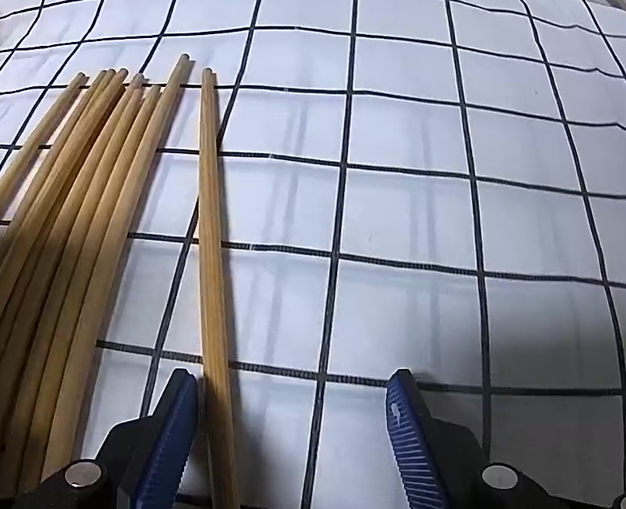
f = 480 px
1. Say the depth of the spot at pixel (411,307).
The range from the camera to the spot at pixel (411,307) is 0.14 m.
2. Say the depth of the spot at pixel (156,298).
The range from the camera to the spot at pixel (156,298) is 0.14 m.
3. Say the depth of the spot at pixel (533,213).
The range from the camera to the spot at pixel (533,213) is 0.16 m.
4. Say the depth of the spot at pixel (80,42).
The range from the camera to the spot at pixel (80,42) is 0.21 m.
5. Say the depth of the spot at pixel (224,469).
The range from the camera to the spot at pixel (224,469) is 0.11 m.
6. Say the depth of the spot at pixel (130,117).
The range from the camera to the spot at pixel (130,117) is 0.18 m.
